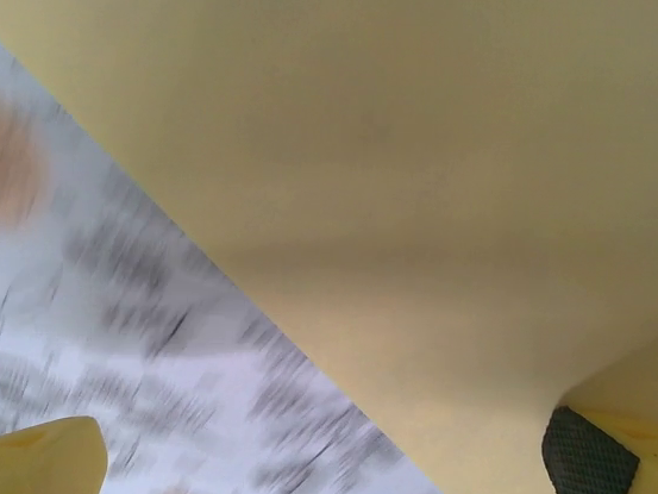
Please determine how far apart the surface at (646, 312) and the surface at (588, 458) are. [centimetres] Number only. 2.8
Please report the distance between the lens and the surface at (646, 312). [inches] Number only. 3.2
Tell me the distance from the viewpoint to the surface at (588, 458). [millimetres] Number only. 80
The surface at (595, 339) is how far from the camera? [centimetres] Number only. 8.5
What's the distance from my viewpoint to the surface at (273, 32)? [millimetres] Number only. 79
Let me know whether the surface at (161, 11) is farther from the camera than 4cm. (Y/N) Y
